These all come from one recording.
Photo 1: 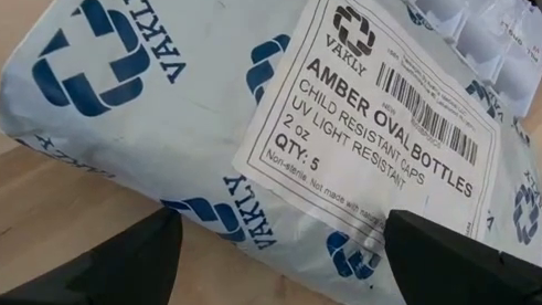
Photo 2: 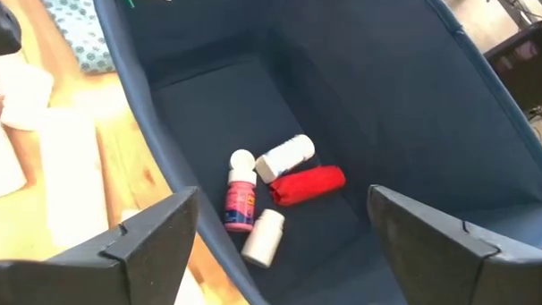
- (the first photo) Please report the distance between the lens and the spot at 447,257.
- 0.078 m.
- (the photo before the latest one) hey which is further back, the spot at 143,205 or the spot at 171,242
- The spot at 143,205.
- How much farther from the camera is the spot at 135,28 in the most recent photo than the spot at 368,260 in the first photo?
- 0.209 m.
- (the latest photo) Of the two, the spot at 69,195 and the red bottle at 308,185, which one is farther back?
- The red bottle at 308,185.
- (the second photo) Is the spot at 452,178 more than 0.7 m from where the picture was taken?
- No.
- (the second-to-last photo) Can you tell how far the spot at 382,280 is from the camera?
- 0.112 m.
